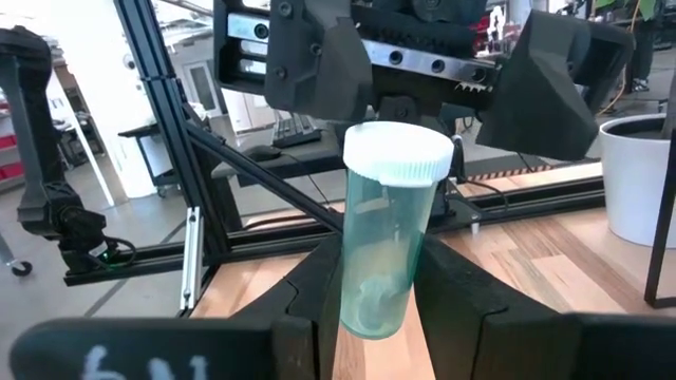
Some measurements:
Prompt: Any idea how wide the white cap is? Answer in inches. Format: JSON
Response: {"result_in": 1}

